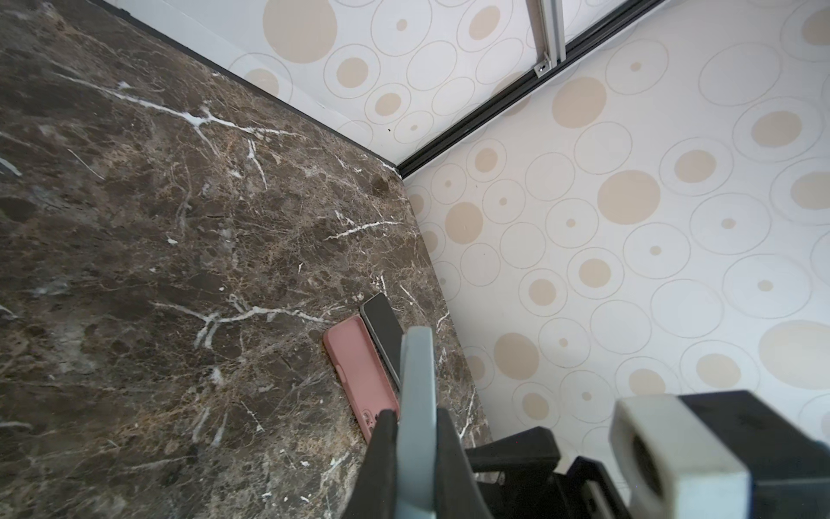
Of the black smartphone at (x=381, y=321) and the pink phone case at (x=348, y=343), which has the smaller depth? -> The pink phone case.
